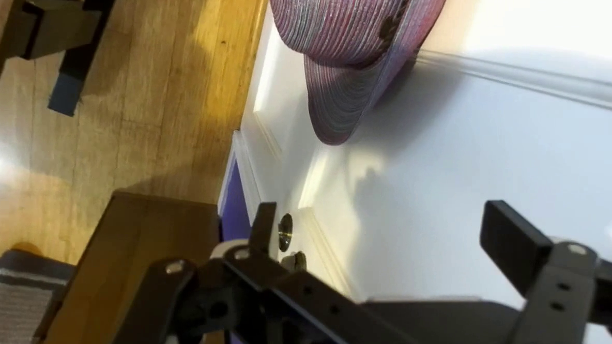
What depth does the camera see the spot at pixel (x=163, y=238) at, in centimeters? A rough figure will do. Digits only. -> 129
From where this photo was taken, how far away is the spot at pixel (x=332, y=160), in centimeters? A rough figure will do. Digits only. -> 56
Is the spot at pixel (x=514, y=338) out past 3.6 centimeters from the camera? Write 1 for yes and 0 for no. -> 1
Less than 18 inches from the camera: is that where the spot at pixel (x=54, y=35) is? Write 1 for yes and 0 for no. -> 0
